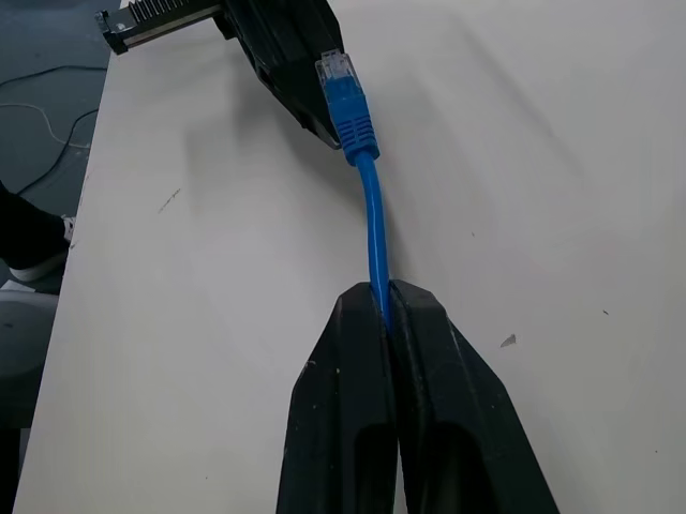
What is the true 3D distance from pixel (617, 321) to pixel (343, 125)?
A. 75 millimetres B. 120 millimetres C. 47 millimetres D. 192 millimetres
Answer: B.
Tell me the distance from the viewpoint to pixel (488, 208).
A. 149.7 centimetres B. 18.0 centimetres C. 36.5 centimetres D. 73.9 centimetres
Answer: B.
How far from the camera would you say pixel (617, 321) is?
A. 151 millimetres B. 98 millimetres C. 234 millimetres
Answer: A.
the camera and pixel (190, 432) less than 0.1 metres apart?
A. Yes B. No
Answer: B.
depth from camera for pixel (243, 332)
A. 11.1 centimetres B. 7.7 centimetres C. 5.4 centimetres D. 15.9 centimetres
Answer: D.
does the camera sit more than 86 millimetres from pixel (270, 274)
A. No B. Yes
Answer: B.
